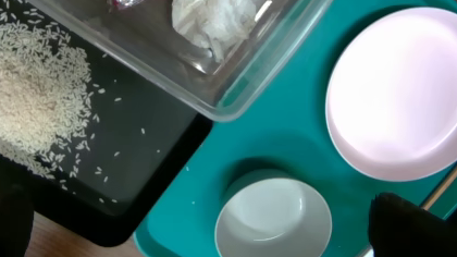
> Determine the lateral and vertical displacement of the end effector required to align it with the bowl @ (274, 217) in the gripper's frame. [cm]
Right 8.3 cm, down 24.7 cm
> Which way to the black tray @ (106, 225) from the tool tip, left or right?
Left
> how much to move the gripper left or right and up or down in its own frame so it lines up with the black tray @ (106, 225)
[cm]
Left 10.5 cm, down 23.9 cm
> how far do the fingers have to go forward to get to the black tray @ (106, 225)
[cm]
20.5 cm
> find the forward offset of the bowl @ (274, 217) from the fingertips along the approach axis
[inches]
8.8 in
